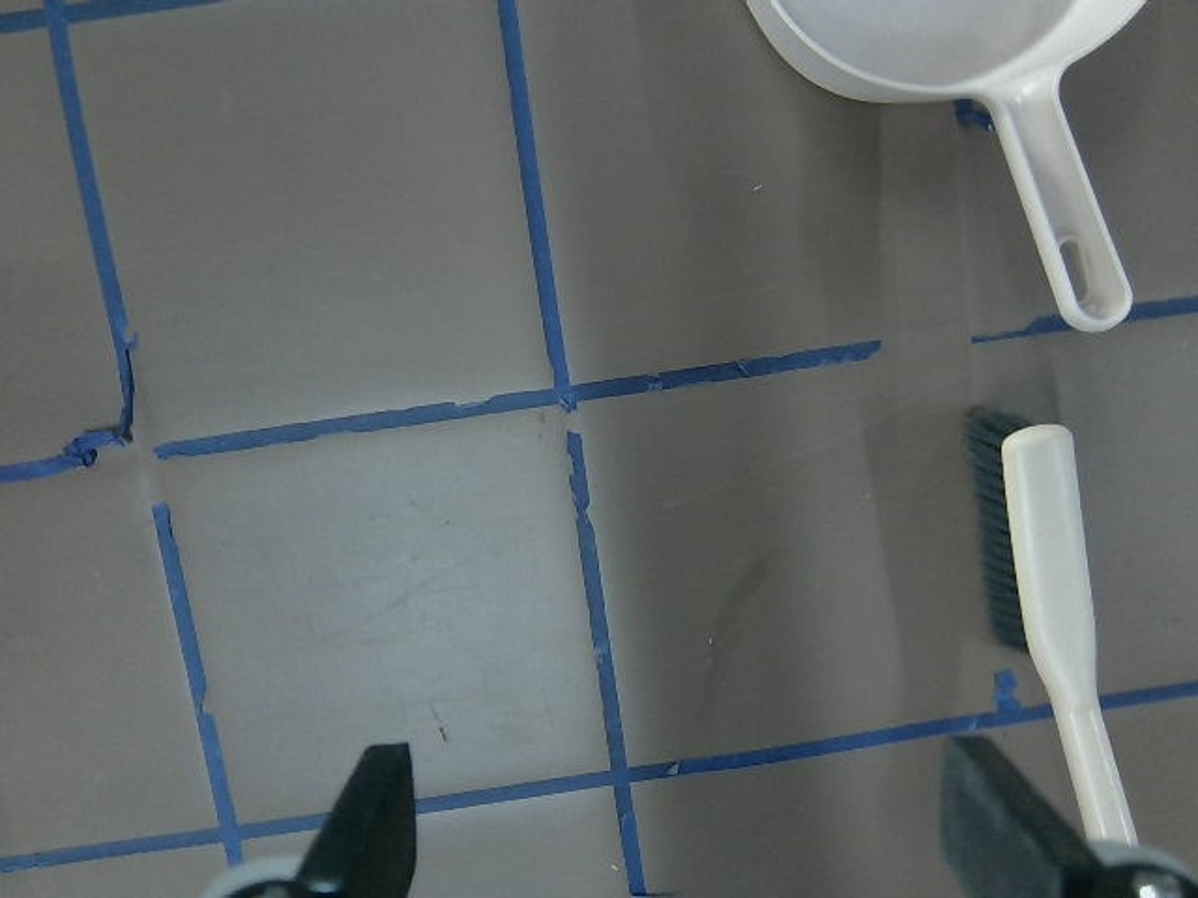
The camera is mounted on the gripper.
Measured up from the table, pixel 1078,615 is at 5.9 cm.
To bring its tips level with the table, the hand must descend 34.8 cm.
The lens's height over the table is 49.8 cm.
